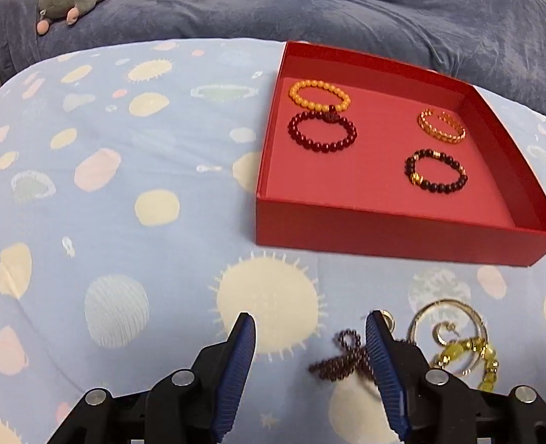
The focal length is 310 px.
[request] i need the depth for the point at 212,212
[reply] Somewhere near 21.5 cm.
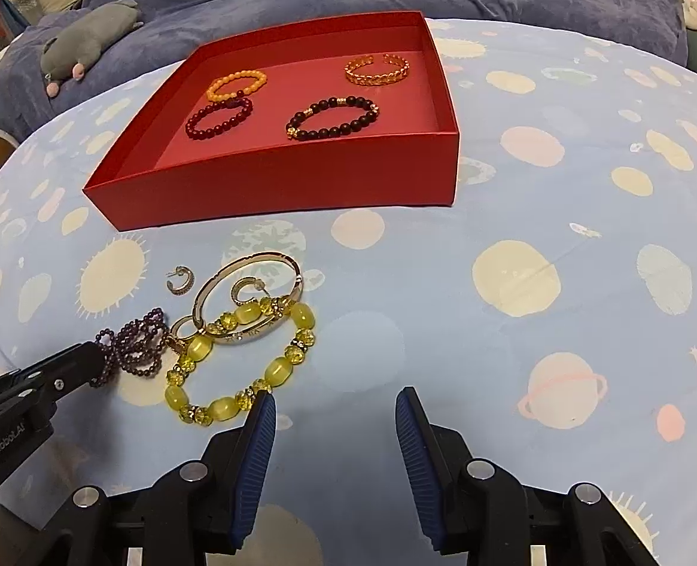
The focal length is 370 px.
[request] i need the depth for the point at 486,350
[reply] Somewhere near 15.6 cm.
